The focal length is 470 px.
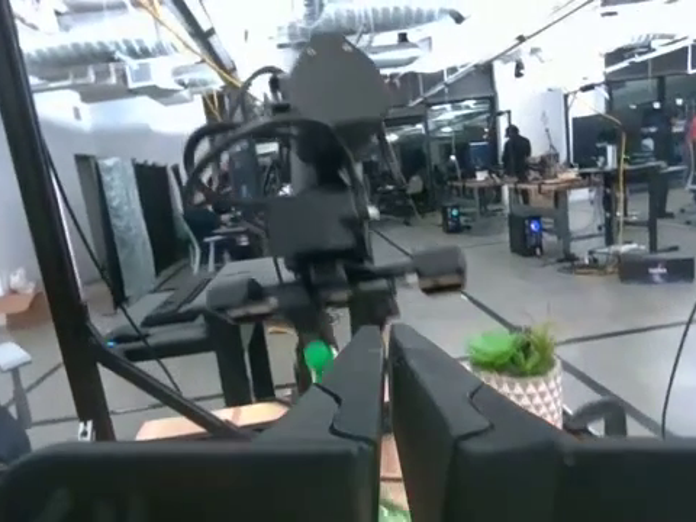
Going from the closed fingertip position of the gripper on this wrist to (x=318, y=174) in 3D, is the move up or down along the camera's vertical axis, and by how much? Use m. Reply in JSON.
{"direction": "up", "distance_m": 0.081}

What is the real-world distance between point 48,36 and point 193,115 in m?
1.668

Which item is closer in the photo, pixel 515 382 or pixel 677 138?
pixel 515 382

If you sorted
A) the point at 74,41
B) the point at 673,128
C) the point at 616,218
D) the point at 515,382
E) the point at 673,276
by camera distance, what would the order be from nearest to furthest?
the point at 515,382 < the point at 673,276 < the point at 74,41 < the point at 616,218 < the point at 673,128

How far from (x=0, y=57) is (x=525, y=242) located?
5.608 meters

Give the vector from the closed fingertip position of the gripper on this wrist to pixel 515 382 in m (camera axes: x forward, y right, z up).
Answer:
(0.550, 0.226, -0.151)

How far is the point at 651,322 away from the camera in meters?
3.238

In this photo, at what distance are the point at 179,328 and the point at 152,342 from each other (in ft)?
0.312

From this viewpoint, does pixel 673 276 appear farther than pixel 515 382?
Yes

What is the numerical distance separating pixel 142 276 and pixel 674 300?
486.6 cm

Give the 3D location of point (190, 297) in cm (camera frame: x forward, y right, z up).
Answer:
(148.7, -50.2, -11.8)

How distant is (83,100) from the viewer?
516.8 cm

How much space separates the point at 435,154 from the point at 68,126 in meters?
4.296

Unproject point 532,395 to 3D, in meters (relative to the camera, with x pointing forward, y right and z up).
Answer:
(0.655, 0.258, -0.187)

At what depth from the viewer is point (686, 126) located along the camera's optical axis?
5.347 m

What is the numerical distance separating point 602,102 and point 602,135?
877 mm

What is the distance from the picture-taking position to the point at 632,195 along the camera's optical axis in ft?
16.397

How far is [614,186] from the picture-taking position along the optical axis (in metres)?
4.654

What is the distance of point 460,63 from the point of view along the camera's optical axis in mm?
5657

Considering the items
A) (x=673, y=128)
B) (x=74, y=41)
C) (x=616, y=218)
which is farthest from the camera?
(x=673, y=128)

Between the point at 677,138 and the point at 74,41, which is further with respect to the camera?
the point at 677,138

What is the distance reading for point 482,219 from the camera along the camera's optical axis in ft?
21.775

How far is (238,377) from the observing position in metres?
1.286

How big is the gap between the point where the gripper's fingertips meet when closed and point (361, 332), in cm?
1.2

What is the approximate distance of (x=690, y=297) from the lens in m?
3.572

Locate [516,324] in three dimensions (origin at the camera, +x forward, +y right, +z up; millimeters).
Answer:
(3584, 1285, -482)

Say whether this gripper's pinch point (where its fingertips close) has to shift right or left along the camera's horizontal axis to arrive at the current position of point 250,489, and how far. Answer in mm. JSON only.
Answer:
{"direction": "left", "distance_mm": 16}
